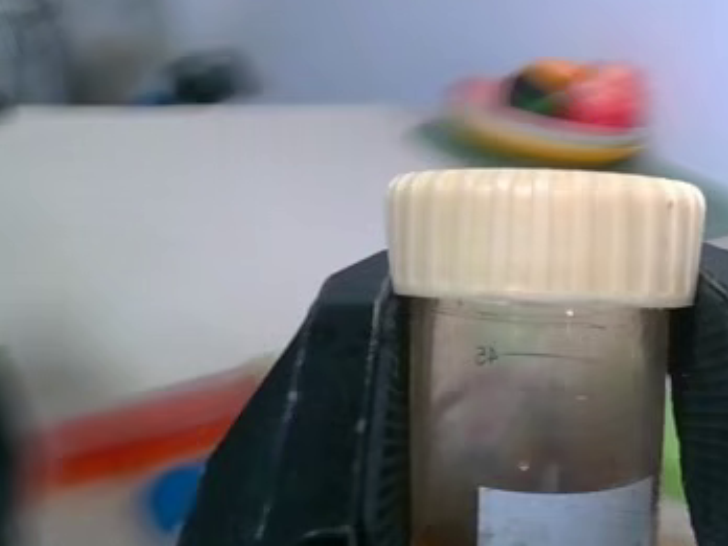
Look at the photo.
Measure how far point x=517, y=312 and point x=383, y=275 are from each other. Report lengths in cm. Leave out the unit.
1.8
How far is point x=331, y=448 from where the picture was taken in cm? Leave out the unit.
6.6
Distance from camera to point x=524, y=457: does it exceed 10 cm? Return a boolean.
False
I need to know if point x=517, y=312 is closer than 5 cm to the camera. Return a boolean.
False
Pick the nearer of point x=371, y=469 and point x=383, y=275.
point x=371, y=469
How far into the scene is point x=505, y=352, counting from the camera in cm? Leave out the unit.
7.9
